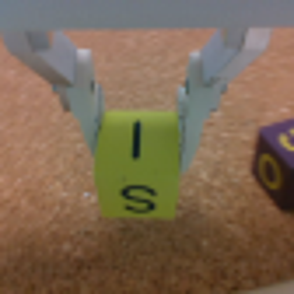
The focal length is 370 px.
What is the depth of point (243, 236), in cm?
19.8
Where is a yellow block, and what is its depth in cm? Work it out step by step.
Pixel: (138, 155)
Opposite edges: (96, 164), (176, 164)
Apparent span = 176 - 96 = 80 px
Physical span ~ 3.5 cm
Depth = focal length * physical span / apparent span = 370 * 3.5 / 80 = 16.2 cm
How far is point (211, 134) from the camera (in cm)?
25.5
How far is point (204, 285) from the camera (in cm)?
18.1
